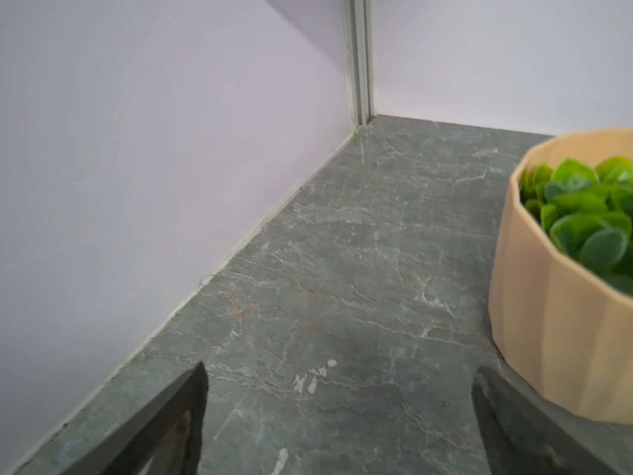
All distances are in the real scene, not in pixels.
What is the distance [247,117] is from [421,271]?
26.1 cm

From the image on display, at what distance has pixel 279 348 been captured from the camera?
0.24m

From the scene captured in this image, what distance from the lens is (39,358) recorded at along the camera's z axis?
0.773ft

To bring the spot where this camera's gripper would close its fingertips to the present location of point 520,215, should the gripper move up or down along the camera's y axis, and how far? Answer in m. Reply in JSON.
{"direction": "up", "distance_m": 0.059}

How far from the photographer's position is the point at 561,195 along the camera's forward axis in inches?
4.59

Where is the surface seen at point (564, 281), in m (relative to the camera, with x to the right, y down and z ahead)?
(0.102, 0.017, 0.103)

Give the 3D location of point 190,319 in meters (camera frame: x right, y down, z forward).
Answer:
(-0.126, 0.077, 0.279)

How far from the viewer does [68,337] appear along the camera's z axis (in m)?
0.25

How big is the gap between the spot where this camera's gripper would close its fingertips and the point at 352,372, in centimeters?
12.7

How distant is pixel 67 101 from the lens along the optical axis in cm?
21.0

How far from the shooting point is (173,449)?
79 mm

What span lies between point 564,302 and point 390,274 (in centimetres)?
15.7

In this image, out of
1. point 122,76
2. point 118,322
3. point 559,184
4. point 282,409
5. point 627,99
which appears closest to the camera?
point 559,184

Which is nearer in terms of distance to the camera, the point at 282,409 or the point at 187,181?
the point at 282,409

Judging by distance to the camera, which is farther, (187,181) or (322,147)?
(322,147)

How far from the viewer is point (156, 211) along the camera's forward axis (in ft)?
0.91

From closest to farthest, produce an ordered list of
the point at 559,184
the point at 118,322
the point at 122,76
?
1. the point at 559,184
2. the point at 122,76
3. the point at 118,322

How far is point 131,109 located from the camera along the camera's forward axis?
24.0cm

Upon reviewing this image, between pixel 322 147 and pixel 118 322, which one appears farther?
pixel 322 147

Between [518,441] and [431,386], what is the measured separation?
5.40 inches

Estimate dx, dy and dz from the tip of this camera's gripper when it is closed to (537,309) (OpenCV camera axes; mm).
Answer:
(102, -17, 29)

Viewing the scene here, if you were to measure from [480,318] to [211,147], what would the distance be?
309mm

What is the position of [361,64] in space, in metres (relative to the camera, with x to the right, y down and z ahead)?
(0.081, -0.285, 0.464)

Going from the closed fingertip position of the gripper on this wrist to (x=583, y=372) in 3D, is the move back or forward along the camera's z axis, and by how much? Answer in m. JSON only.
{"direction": "forward", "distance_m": 0.027}

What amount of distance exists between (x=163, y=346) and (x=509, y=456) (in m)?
0.28

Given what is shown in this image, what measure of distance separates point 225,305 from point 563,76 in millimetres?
498

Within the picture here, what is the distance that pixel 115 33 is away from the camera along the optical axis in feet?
0.72
